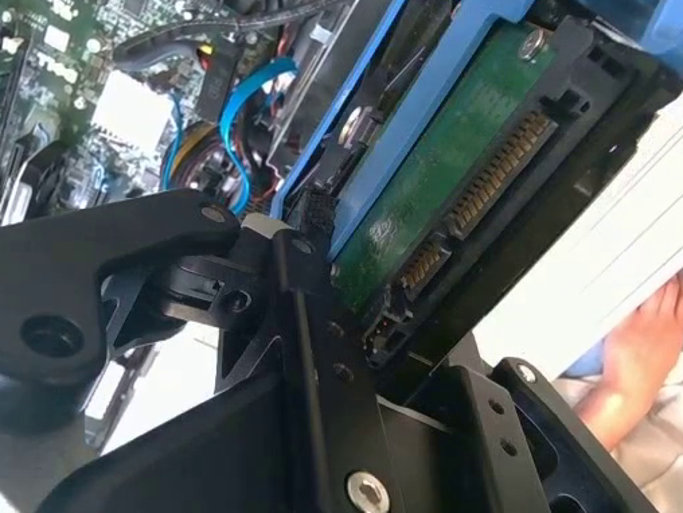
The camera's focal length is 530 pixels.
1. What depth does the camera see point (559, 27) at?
3.5 in
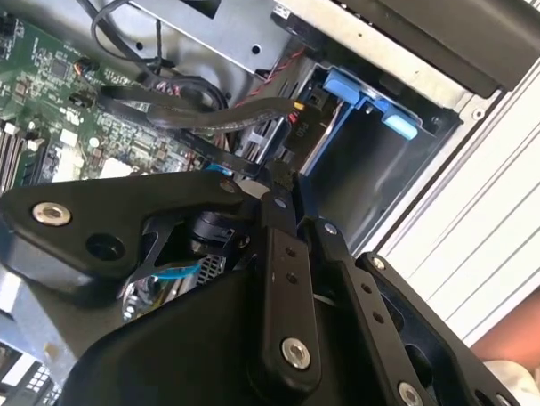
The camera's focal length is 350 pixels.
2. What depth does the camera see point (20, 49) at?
11.0 in
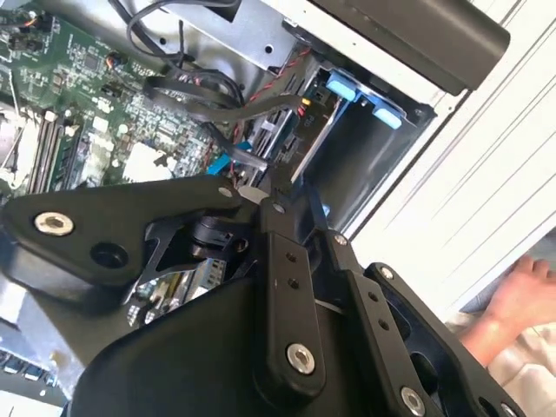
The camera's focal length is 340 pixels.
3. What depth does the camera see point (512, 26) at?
12.2 in
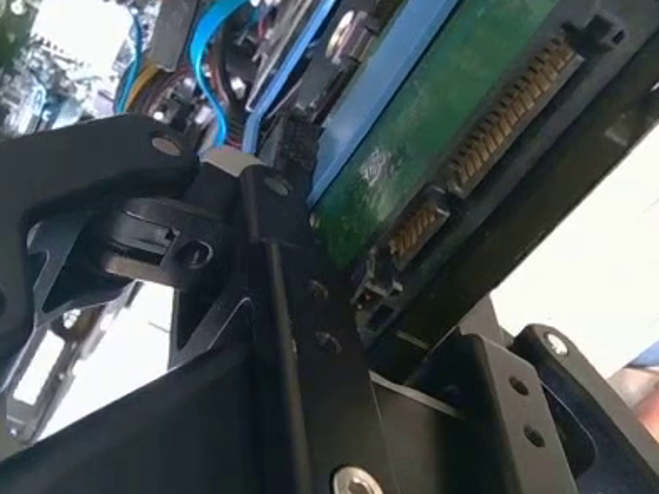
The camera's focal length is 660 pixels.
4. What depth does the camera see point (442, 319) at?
4.3 in
